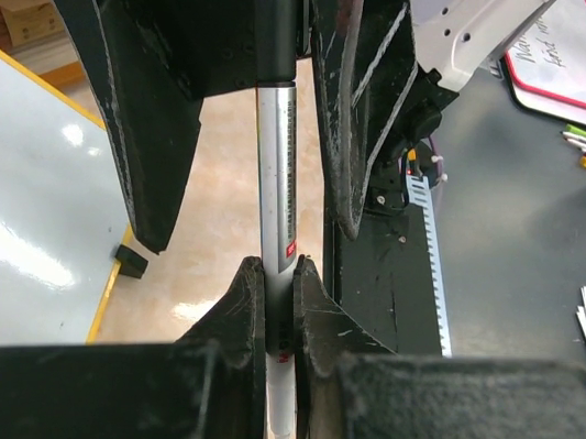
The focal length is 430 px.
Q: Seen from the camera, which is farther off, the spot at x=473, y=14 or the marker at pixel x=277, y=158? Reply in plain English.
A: Of the pair the spot at x=473, y=14 and the marker at pixel x=277, y=158, the one farther out is the spot at x=473, y=14.
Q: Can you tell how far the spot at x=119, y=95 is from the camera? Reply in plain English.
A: The depth of the spot at x=119, y=95 is 130 mm.
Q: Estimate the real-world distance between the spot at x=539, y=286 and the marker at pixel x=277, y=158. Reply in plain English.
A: Going straight from the spot at x=539, y=286 to the marker at pixel x=277, y=158 covers 547 mm.
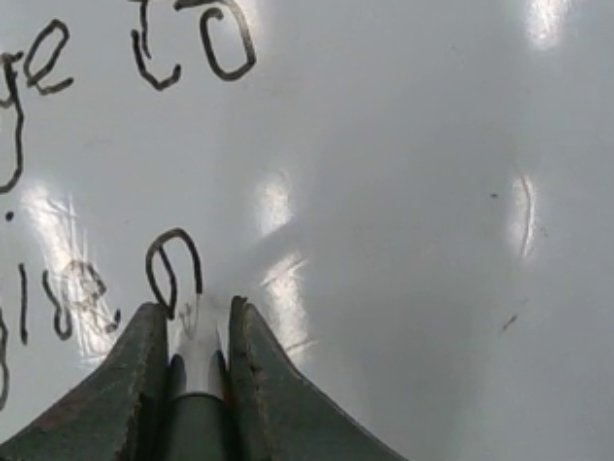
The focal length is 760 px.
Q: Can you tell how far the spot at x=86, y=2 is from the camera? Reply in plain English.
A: The depth of the spot at x=86, y=2 is 219 mm.
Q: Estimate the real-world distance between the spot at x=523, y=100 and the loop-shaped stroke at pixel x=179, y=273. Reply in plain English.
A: Going straight from the spot at x=523, y=100 to the loop-shaped stroke at pixel x=179, y=273 covers 109 mm.
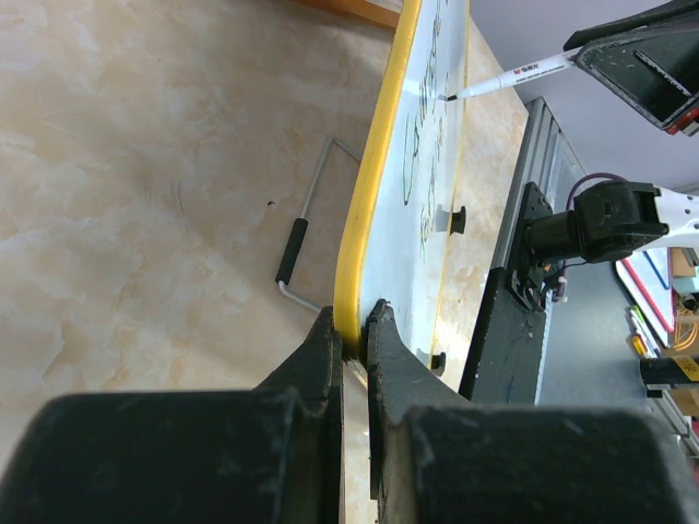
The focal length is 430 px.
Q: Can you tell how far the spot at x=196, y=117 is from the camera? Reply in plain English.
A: The depth of the spot at x=196, y=117 is 281 mm.
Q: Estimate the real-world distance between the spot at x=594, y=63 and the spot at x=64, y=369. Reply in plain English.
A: Going straight from the spot at x=594, y=63 to the spot at x=64, y=369 covers 350 mm.
